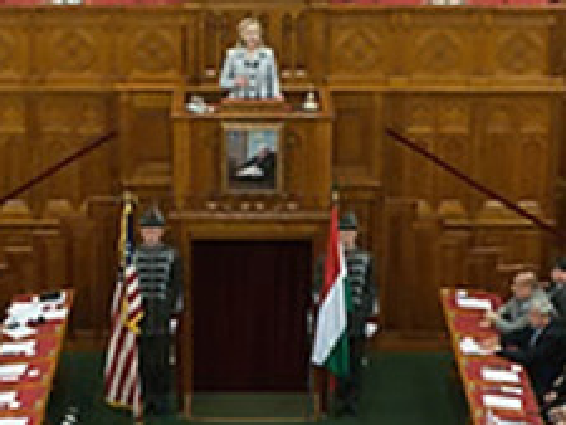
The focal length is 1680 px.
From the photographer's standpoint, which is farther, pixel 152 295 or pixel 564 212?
pixel 564 212

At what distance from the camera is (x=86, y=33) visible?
17.2 metres

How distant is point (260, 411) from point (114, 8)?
4.31 meters

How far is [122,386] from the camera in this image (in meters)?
16.0

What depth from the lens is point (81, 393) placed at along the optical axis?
1688cm

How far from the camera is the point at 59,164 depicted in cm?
1731

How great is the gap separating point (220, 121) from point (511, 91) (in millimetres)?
3223

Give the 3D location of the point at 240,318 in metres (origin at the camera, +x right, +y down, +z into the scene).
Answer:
(-0.42, 1.04, 16.61)

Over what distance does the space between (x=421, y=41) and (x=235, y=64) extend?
207 centimetres

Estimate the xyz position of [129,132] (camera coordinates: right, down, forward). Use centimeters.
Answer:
(-156, -82, 1715)

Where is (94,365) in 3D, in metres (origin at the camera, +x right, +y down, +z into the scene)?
(-1.97, 1.61, 17.53)

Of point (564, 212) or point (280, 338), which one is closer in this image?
point (280, 338)

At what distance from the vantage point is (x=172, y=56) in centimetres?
1710

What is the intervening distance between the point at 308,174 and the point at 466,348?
2245 mm

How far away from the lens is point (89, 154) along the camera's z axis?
1743 cm

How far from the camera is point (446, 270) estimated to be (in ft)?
58.0

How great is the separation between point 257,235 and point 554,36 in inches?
153

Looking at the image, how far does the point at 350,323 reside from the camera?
15.9m

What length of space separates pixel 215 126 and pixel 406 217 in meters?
2.55

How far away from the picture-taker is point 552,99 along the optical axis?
17368 millimetres
